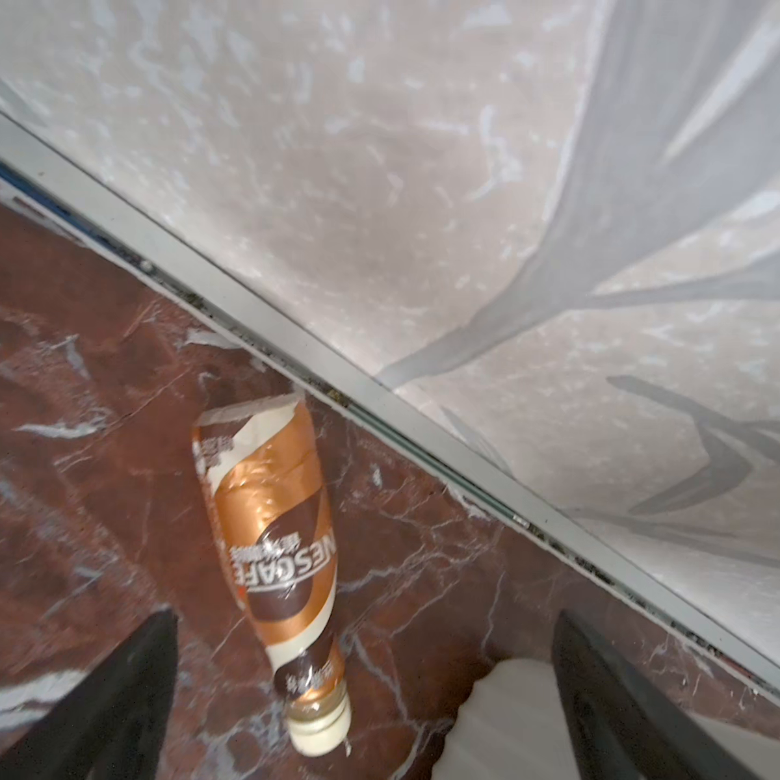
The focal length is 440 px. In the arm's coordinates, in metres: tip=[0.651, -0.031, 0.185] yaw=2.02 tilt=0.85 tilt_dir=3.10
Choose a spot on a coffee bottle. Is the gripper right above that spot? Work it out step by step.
Coffee bottle: at (276, 541)
Spot straight below the gripper: (231, 573)
Offset right in the picture ≈ 0.015 m
Offset up in the picture ≈ 0.014 m
Picture right, in the arm's axes = (cos(yaw), sin(yaw)) = (cos(2.02), sin(2.02)) = (-0.434, 0.901)
Picture up, in the arm's axes = (-sin(yaw), cos(yaw)) = (-0.901, -0.434)
Move = offset right × picture right + offset up × picture up = 0.015 × (-0.434, 0.901) + 0.014 × (-0.901, -0.434) = (-0.019, 0.007) m
Target = tip + move = (0.651, -0.031) + (-0.019, 0.007) = (0.632, -0.024) m
Length of the move = √((-0.019)² + 0.007²) = 0.02025 m
Lined up (within 0.02 m)? 0.02025 ≥ 0.02, so no
